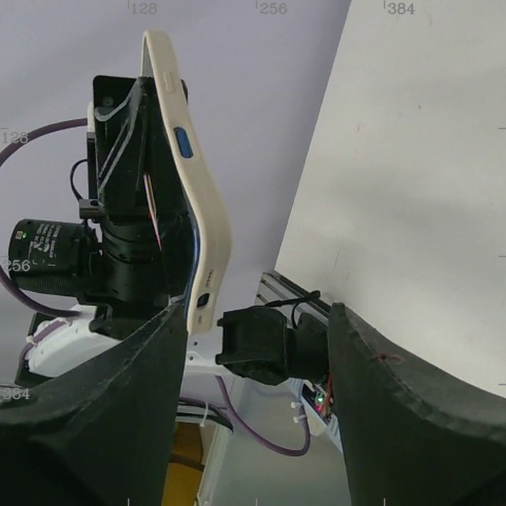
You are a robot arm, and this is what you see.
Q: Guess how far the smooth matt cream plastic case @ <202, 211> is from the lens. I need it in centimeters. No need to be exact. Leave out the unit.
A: 17
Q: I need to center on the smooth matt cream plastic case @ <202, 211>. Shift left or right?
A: left
